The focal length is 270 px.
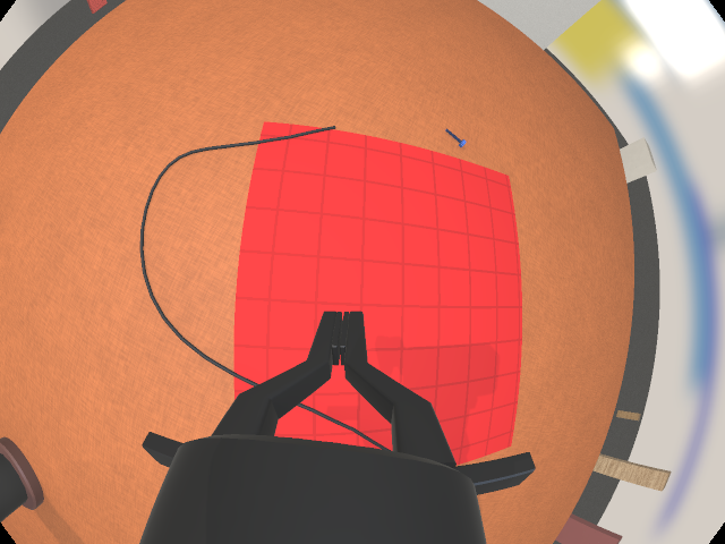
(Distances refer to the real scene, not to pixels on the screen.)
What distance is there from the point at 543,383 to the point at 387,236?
24.8 cm

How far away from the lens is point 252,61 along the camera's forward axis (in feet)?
0.689

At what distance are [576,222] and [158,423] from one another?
1.747 feet

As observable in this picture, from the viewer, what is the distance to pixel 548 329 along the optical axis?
26.3 centimetres

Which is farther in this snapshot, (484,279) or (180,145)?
(484,279)

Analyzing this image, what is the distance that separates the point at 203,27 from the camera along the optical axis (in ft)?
0.653

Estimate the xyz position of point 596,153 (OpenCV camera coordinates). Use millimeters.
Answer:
(497, -252, 393)

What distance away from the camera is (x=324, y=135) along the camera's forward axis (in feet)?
0.715

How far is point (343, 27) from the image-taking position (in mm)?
251

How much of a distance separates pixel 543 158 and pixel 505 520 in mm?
500

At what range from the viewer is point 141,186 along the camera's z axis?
16.7 centimetres

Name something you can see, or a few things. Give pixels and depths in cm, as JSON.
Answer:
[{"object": "bolt", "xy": [461, 142], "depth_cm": 25.4}]

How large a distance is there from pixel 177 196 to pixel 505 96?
435 mm

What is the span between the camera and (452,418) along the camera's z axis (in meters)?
0.213

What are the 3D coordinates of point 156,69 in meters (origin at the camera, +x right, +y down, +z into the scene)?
(-0.223, -0.219, 0.179)

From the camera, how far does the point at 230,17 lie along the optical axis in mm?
211

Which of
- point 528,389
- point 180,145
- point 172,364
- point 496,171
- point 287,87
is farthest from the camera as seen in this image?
point 496,171

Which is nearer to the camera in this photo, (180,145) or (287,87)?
(180,145)
